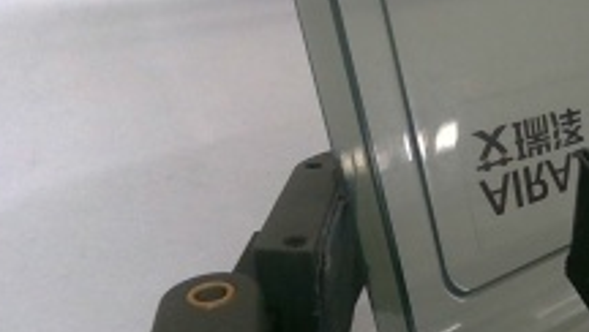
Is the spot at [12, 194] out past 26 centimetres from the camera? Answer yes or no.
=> No
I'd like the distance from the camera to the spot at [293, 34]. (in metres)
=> 0.154
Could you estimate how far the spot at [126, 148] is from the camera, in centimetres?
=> 13.2
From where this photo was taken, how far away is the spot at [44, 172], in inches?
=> 5.0
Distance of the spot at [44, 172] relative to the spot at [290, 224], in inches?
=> 2.6
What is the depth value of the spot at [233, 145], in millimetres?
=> 136
